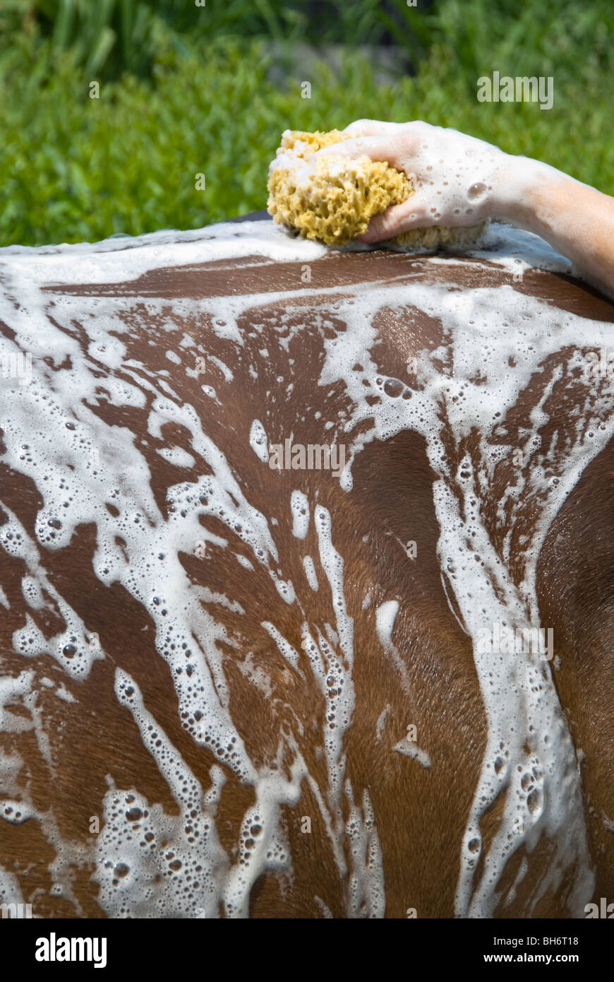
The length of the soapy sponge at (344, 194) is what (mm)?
160
